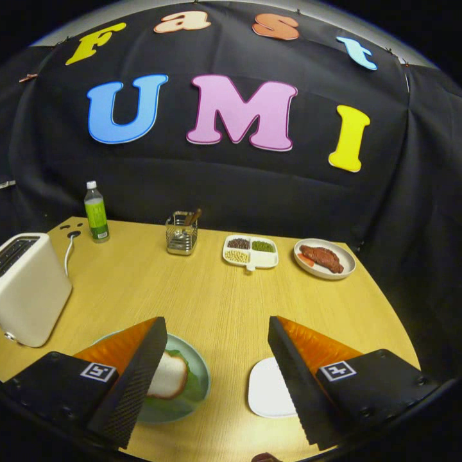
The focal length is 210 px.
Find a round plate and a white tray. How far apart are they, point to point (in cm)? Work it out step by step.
Round plate: pixel (317, 270), depth ≈ 49.6 cm
White tray: pixel (263, 258), depth ≈ 55.5 cm
Difference across the image ≈ 13.7 cm
Depth difference = 55.5 − 49.6 = 5.9 cm
Distance = √(difference across the image² + depth difference²) = √(13.7² + 5.9²) = 14.9 cm
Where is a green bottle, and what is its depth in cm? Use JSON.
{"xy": [95, 206], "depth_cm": 55.2}
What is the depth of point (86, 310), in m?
0.35
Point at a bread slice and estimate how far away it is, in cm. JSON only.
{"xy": [169, 380], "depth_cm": 22.5}
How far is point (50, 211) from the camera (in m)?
0.79
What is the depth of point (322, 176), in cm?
64.9
